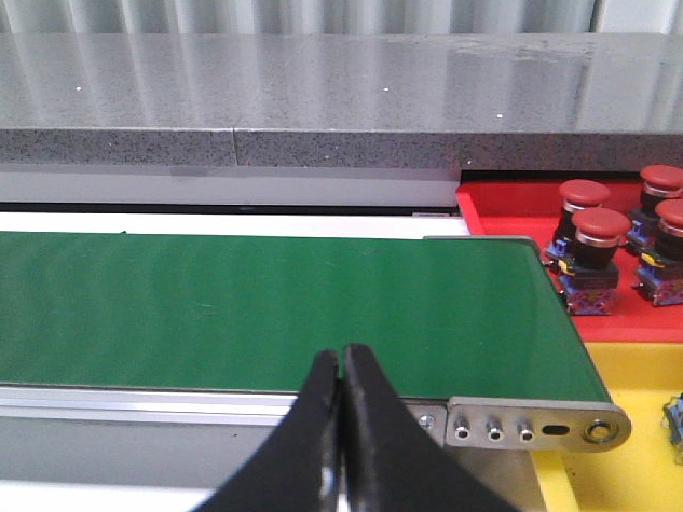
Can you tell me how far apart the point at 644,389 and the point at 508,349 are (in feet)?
0.385

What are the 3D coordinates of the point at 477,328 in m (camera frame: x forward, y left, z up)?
(0.277, -0.071, -0.038)

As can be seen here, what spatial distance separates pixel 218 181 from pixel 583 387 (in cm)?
41.0

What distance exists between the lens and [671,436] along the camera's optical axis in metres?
0.278

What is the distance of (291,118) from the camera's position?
524 mm

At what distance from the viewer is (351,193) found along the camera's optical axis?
1.775ft

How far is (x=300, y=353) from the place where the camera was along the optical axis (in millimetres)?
266

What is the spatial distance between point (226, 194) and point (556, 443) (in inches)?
16.31

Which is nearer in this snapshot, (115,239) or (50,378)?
(50,378)

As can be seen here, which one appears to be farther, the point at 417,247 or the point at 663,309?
the point at 663,309

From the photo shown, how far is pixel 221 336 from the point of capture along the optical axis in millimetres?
279

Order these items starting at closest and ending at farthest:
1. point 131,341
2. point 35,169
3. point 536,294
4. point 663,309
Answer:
point 131,341
point 536,294
point 663,309
point 35,169

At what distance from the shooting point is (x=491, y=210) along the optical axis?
0.520m

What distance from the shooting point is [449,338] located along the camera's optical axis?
27.1cm

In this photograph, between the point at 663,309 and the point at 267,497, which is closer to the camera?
the point at 267,497

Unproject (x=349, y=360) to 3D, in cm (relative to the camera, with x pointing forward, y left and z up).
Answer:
(10.6, -0.2, -2.1)

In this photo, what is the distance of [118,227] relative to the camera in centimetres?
53.3

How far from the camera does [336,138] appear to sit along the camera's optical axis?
49.3 cm

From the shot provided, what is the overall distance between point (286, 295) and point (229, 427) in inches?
3.31

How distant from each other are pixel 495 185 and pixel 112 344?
36.9 centimetres

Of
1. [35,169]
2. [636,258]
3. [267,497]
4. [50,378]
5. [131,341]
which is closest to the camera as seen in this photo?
[267,497]

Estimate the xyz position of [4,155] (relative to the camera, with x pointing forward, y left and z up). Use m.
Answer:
(0.537, 0.339, 0.101)

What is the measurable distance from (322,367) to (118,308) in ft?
0.769
